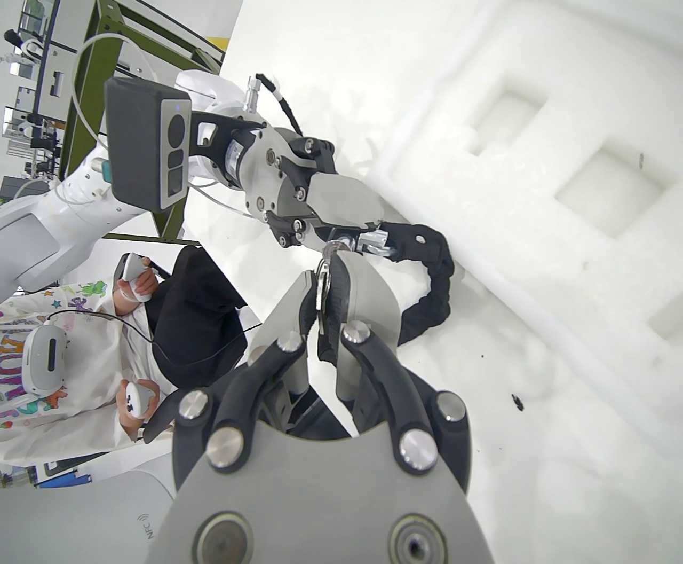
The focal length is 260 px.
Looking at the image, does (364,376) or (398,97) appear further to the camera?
(398,97)

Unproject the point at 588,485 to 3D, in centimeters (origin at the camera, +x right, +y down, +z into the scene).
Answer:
(21.2, 17.1, 18.1)

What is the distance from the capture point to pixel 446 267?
0.20m

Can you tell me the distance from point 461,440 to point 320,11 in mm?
487

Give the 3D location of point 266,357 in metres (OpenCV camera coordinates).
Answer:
(-0.021, 0.026, 0.082)

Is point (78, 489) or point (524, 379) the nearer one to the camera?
point (524, 379)

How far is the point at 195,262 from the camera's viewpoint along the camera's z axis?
569 millimetres

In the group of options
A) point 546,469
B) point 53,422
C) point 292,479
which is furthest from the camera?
point 53,422

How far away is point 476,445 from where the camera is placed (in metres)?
0.24

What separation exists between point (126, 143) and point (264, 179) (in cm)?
9.1

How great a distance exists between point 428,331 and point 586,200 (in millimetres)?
169

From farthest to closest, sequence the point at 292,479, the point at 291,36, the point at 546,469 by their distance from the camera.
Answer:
the point at 291,36
the point at 546,469
the point at 292,479

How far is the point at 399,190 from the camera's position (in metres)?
0.24

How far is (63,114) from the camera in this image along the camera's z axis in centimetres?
116.9

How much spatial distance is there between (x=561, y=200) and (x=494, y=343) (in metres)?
0.13

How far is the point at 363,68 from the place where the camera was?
0.29 meters

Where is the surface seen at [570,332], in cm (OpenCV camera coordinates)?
(16.7, 3.9, 16.6)

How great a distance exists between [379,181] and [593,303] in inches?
7.57

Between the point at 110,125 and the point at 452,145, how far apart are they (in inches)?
9.23

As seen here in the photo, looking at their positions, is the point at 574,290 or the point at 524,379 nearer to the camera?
the point at 574,290

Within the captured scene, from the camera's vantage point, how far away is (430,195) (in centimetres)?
22.1

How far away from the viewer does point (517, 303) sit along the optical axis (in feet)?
0.61

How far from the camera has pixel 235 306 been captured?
2.063ft
